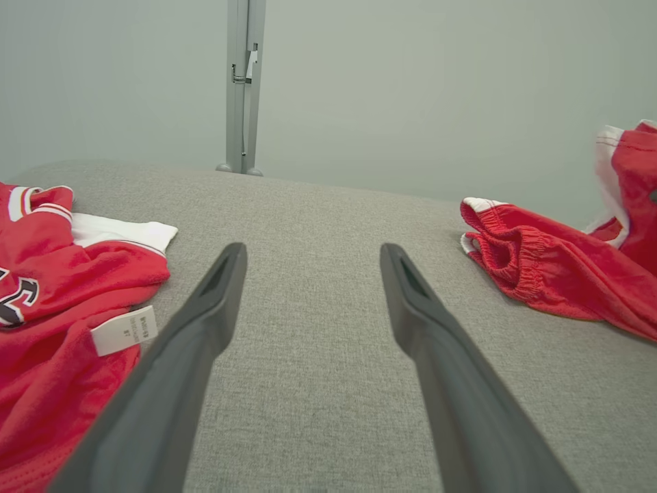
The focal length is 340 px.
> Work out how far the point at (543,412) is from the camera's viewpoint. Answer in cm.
21.6 cm
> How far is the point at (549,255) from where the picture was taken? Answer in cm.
27.9 cm
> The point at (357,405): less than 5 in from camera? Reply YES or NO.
NO
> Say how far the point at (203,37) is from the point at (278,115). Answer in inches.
7.5 in
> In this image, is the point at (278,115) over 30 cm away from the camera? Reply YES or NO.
YES
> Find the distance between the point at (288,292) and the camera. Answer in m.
0.251 m
